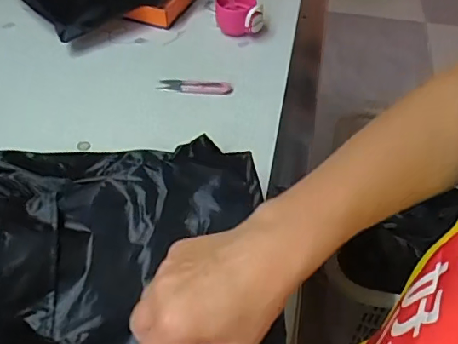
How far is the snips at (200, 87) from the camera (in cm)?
71.3
